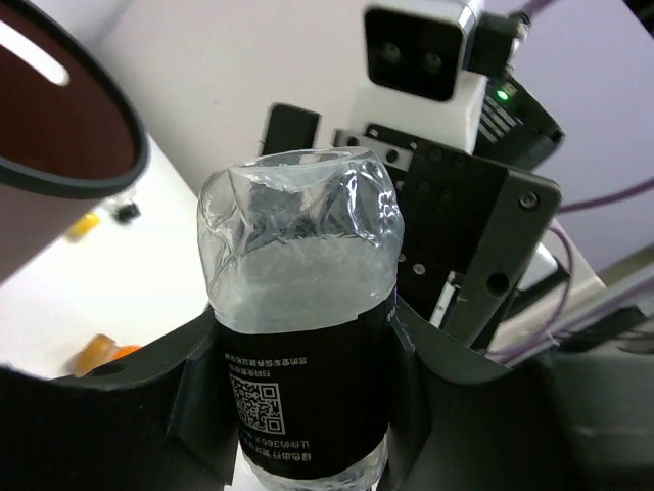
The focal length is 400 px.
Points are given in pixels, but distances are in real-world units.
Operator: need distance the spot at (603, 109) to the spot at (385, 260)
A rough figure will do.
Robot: 83 cm
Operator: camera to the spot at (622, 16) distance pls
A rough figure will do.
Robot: 68 cm
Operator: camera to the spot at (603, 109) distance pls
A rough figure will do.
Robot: 72 cm
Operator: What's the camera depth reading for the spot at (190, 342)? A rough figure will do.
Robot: 9 cm
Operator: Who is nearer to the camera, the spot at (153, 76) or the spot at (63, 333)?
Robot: The spot at (63, 333)
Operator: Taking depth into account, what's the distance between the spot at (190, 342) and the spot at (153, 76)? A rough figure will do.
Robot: 93 cm
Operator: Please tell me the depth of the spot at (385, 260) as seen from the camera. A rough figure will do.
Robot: 10 cm
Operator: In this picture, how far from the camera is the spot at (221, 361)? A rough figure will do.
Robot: 10 cm
